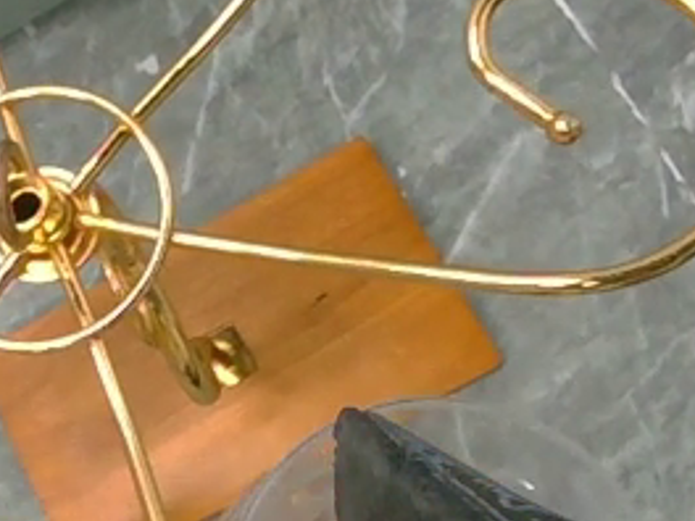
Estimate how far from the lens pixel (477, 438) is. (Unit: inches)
From the viewpoint of this photo, pixel (477, 438) is 20.9 in away.
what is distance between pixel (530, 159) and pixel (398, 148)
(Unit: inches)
distance from pixel (530, 159) to pixel (398, 148) is roughly 2.3 in
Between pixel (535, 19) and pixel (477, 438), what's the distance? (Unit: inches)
The estimated distance from pixel (477, 438) to pixel (535, 19) is 7.7 in.
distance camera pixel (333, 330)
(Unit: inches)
Looking through the camera, pixel (333, 330) is about 20.6 in away.
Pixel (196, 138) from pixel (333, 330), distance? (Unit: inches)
The estimated distance from pixel (333, 330) to pixel (196, 138) is 4.8 in.
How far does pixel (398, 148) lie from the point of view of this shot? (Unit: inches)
The distance between the camera and pixel (398, 148) comes out to 22.0 in.
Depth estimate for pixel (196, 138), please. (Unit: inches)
The range from the camera to pixel (196, 138) is 22.2 in.
